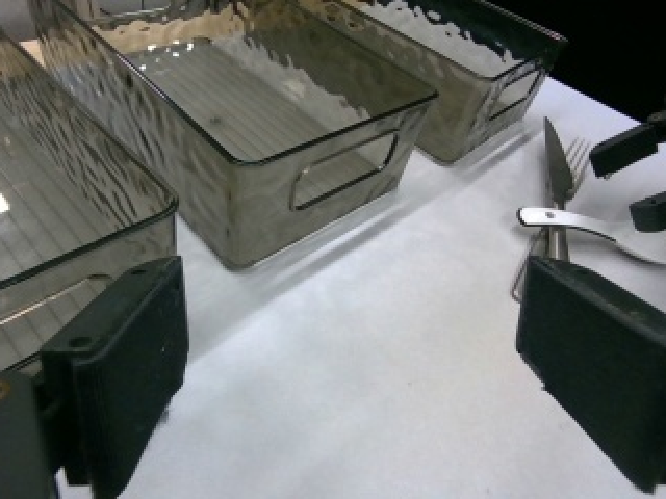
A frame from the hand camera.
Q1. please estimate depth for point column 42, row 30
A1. 12.3 inches

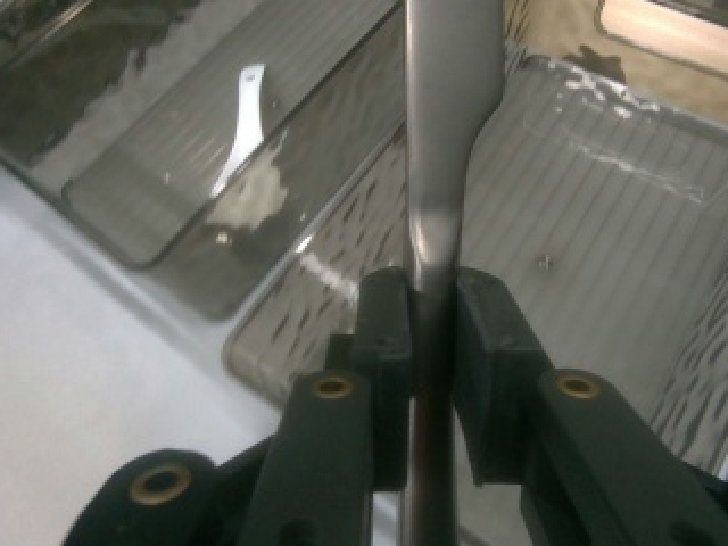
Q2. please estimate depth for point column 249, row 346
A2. 7.1 inches

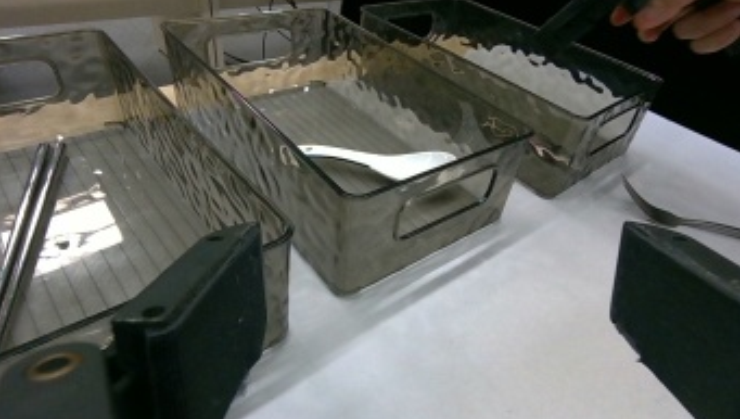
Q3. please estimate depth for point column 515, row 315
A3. 11.1 inches

